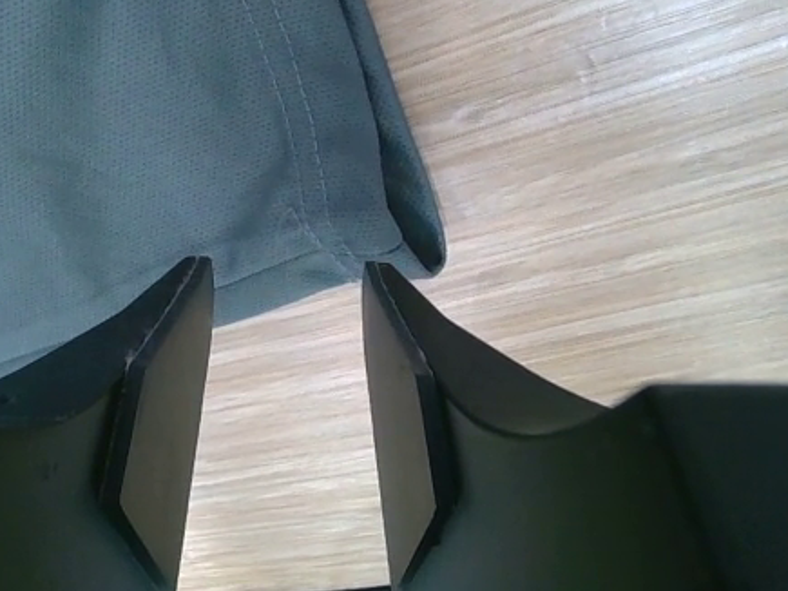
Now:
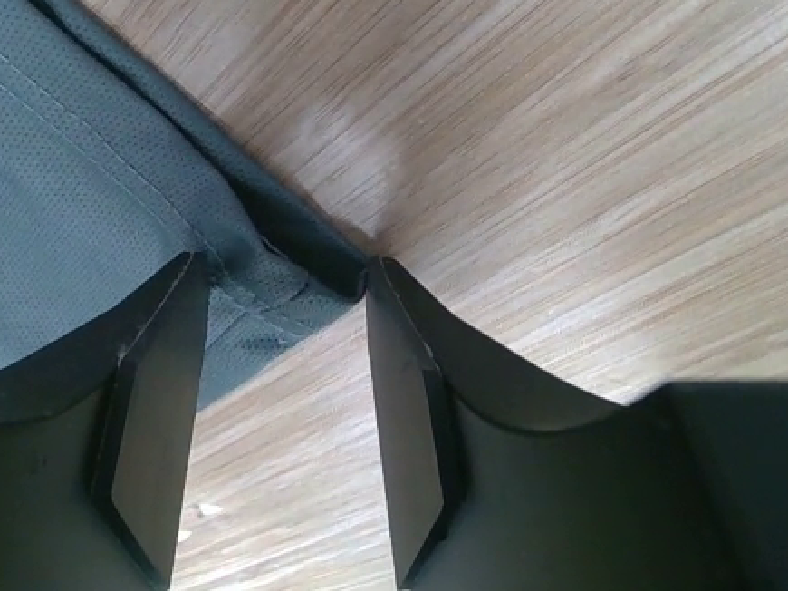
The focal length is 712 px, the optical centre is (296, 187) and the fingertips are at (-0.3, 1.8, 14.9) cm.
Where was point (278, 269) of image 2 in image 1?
[378, 223]
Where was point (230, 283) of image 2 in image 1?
[325, 223]
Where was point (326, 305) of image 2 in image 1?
[408, 266]
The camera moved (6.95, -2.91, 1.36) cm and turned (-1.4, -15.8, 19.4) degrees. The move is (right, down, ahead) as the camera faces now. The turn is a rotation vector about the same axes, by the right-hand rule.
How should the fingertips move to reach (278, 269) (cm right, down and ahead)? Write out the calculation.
Match in image 1: (378, 223)
Lens distortion: small
Corrected for the turn = (378, 223) rotated by (1.4, 15.8, -19.4) degrees = (590, 142)
Parallax in x = 590 - 278 = 312 px
Pixels from centre = 590 - 296 = 294 px
Depth = (focal length · move right - pixels from centre · move ahead) / parallax = (712 · 6.95 - 294 · 1.36) / 312 = (4948.4 - 399.84) / 312 = 4548.56 / 312 = 14.6 cm
Right of the camera = (x - centre x) · depth / focal length = (278 - 296) · 14.6 / 712 = -0.4 cm
Down from the camera = (y - centre y) · depth / focal length = (269 - 187) · 14.6 / 712 = 1.7 cm
From the fingertips = (right, down, depth) - fingertips = (-0.4, 1.7, 14.6) - (-0.3, 1.8, 14.9) = (-0.1, -0.1, -0.3) cm
Would the fingertips close on that exact spot? yes
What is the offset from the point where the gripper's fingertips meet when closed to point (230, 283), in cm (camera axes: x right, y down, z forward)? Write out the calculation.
Match in image 1: (325, 223)
Lens distortion: small
Corrected for the turn = (325, 223) rotated by (1.4, 15.8, -19.4) degrees = (533, 161)
Parallax in x = 533 - 230 = 303 px
Pixels from centre = 533 - 296 = 237 px
Depth = (focal length · move right - pixels from centre · move ahead) / parallax = (712 · 6.95 - 237 · 1.36) / 303 = (4948.4 - 322.32) / 303 = 4626.08 / 303 = 15.3 cm
Right of the camera = (x - centre x) · depth / focal length = (230 - 296) · 15.3 / 712 = -1.4 cm
Down from the camera = (y - centre y) · depth / focal length = (283 - 187) · 15.3 / 712 = 2.1 cm
From the fingertips = (right, down, depth) - fingertips = (-1.4, 2.1, 15.3) - (-0.3, 1.8, 14.9) = (-1.1, 0.3, 0.4) cm
Would the fingertips close on that exact spot? yes
